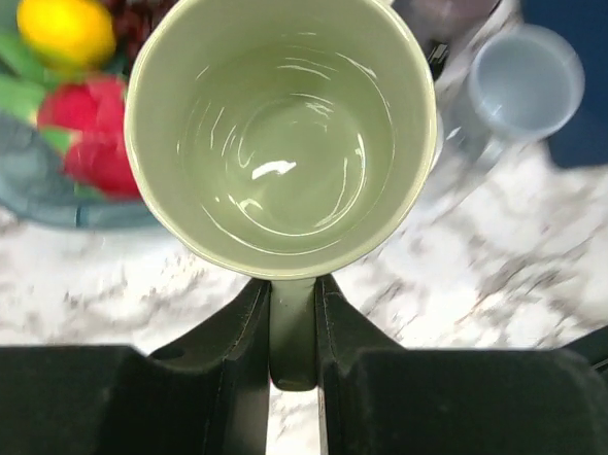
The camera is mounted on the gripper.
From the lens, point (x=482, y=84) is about 35.0cm away.
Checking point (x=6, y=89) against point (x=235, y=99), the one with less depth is point (x=235, y=99).
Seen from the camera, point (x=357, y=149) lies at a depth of 16.3cm.
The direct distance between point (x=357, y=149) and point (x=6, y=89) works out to 29.1cm.
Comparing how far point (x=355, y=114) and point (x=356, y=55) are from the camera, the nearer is point (x=356, y=55).
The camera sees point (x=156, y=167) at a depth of 12.6cm.
